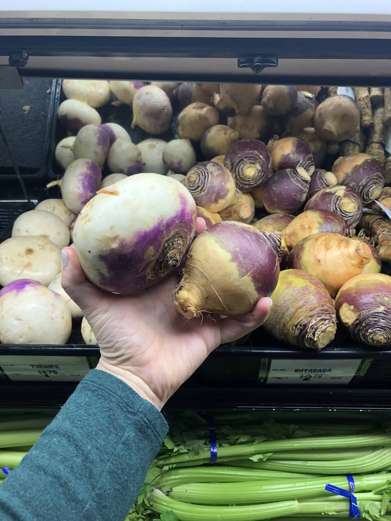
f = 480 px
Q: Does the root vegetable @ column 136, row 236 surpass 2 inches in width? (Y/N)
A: Y
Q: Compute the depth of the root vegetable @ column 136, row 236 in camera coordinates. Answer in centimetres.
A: roughly 41.3 centimetres
